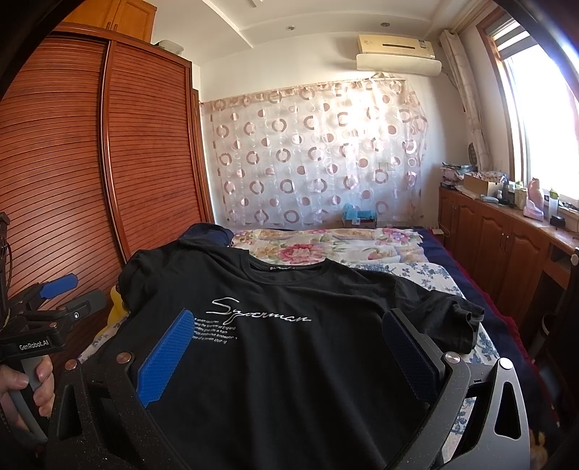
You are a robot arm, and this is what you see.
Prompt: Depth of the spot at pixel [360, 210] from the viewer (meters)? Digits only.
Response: 2.09

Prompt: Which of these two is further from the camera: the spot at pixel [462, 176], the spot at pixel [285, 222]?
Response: spot at pixel [285, 222]

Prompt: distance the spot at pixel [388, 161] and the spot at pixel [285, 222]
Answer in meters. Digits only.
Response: 1.19

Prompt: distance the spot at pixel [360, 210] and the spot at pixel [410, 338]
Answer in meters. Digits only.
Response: 2.13

